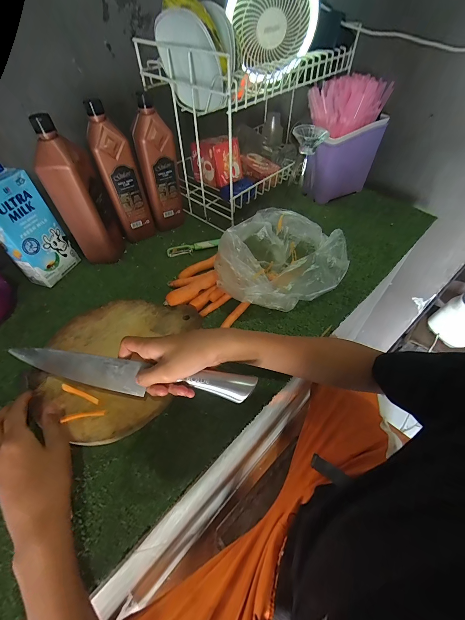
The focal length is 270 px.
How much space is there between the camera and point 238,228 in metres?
0.470

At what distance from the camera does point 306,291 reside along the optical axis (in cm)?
43.9

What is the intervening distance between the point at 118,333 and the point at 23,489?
237 millimetres

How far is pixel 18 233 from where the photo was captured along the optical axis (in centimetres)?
46.5

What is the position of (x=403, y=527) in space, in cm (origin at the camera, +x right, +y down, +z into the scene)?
(18.5, 23.6, 28.9)

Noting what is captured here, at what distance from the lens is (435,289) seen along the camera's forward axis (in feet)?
2.833

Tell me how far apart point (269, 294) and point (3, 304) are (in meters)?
0.479

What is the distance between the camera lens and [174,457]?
1.144 ft

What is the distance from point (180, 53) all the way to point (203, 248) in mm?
338

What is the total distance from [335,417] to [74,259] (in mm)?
661

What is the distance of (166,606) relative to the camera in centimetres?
43.5

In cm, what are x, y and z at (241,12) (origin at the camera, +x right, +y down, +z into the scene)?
(1.7, -56.1, 50.3)

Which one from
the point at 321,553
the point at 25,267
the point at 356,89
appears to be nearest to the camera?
the point at 321,553

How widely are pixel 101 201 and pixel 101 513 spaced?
1.657ft

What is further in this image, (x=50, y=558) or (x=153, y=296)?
(x=153, y=296)

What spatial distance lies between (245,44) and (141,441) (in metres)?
0.766

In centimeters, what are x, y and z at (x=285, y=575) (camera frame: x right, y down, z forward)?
(6.8, 34.3, 34.5)

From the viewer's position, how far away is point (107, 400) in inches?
14.84

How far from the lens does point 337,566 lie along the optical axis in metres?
0.279

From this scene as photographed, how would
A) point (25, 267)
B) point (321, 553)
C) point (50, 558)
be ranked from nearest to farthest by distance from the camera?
1. point (50, 558)
2. point (321, 553)
3. point (25, 267)

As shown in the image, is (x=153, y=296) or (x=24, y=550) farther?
(x=153, y=296)

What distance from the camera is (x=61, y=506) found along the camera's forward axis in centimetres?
26.3

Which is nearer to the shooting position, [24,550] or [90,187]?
[24,550]
